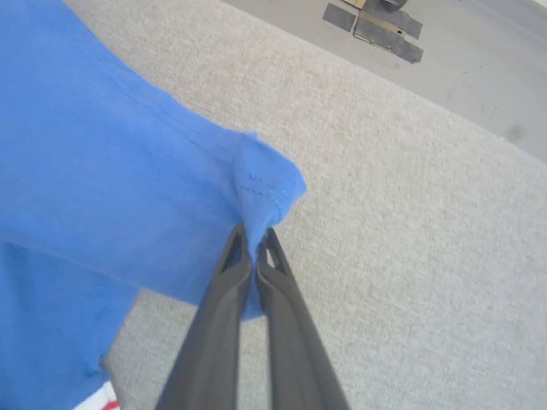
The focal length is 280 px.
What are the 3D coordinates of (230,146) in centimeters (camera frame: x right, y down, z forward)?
(-2.7, -3.7, 17.7)

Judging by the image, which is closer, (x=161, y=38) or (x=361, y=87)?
(x=161, y=38)

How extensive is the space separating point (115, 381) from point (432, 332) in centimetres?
21.7

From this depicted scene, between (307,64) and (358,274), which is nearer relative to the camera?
(358,274)

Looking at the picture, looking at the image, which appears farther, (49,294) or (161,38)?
(161,38)

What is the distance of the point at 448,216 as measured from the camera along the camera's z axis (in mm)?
232

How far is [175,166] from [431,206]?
194 mm

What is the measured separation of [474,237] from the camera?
0.235 meters

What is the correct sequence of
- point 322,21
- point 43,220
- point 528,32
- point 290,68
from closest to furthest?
point 43,220 → point 290,68 → point 322,21 → point 528,32

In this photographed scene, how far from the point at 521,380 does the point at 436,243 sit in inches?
4.96

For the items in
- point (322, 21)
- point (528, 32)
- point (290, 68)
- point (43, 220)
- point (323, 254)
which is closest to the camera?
point (43, 220)

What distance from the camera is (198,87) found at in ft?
0.665

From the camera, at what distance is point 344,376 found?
0.192 m

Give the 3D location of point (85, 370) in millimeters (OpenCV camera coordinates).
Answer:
(-110, 98, 152)

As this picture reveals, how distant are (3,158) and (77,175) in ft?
0.153

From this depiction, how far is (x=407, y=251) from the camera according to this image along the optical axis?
217 millimetres

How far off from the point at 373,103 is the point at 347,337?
0.598 ft

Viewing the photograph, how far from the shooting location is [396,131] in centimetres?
23.9

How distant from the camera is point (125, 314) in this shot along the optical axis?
165 mm

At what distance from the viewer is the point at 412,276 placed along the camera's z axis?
21.5 cm

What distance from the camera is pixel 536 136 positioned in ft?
2.382

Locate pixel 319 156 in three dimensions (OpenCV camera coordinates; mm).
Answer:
(35, -36, 215)

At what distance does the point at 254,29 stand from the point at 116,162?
0.159 metres
